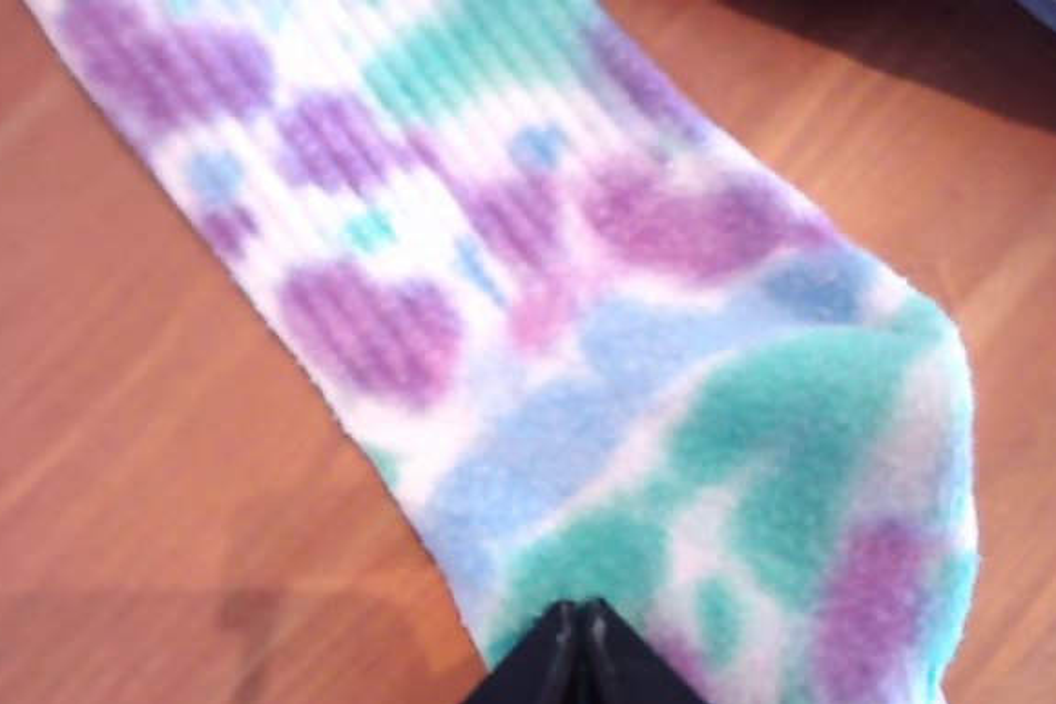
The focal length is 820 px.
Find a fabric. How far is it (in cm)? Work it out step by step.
Position in the image: (628, 382)
Endpoints: (381, 474), (789, 188)
Apparent span = √((789 − 381)² + (474 − 188)²) = 498 px
Real span ≈ 7.6 cm
Distance from the camera = focal length × real span / apparent span = 820 × 7.6 / 498 = 12.5 cm
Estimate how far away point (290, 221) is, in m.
0.125
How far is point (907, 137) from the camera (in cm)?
13.8
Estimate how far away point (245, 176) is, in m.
0.128
